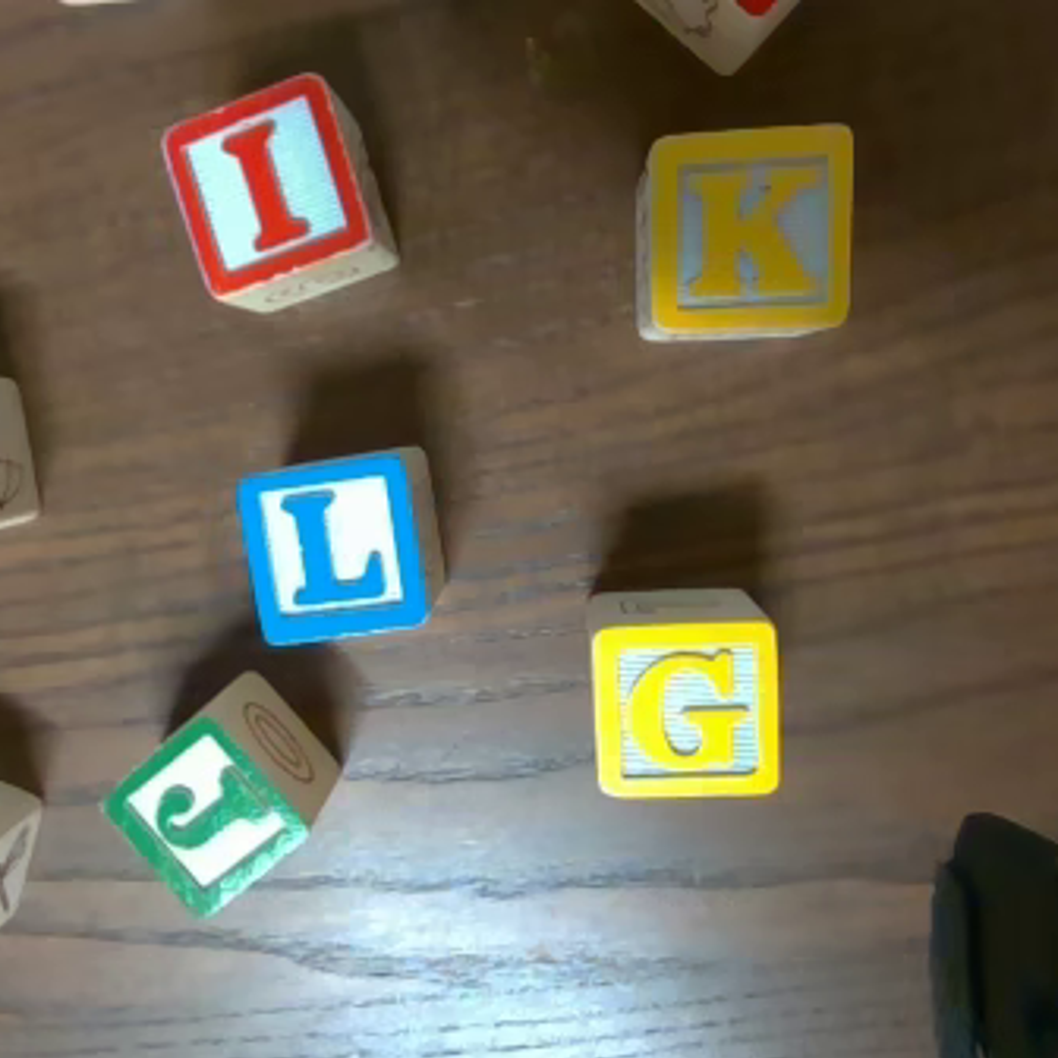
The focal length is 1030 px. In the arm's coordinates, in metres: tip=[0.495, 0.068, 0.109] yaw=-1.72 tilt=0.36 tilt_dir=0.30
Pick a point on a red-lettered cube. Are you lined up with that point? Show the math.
Red-lettered cube: pixel (269, 171)
Where the gripper would land: (484, 677)
Offset right in the picture ~ -0.035 m
Offset up in the picture ~ 0.091 m
Picture right, in the arm's axes = (cos(yaw), sin(yaw)) = (cos(-1.72), sin(-1.72)) = (-0.149, -0.989)
Picture up, in the arm's axes = (-sin(yaw), cos(yaw)) = (0.989, -0.149)
Move = offset right * picture right + offset up * picture up = -0.035 * (-0.149, -0.989) + 0.091 * (0.989, -0.149) = (0.095, 0.021) m
Goal = tip + move = (0.495, 0.068) + (0.095, 0.021) = (0.590, 0.089) m
Length of the move = sqrt(0.095**2 + 0.021**2) = 0.097 m
Lined up (within 0.02 m)? 0.097 >= 0.02, so no
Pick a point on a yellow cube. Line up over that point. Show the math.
Yellow cube: pixel (684, 643)
Where the gripper would land: (484, 677)
Offset right in the picture ~ 0.035 m
Offset up in the picture ~ 0.013 m
Picture right, in the arm's axes = (cos(yaw), sin(yaw)) = (cos(-1.72), sin(-1.72)) = (-0.149, -0.989)
Picture up, in the arm's axes = (-sin(yaw), cos(yaw)) = (0.989, -0.149)
Move = offset right * picture right + offset up * picture up = 0.035 * (-0.149, -0.989) + 0.013 * (0.989, -0.149) = (0.008, -0.037) m
Goal = tip + move = (0.495, 0.068) + (0.008, -0.037) = (0.503, 0.031) m
Length of the move = sqrt(0.008**2 + (-0.037)**2) = 0.038 m
Lined up already (within 0.02 m)? 0.038 >= 0.02, so no
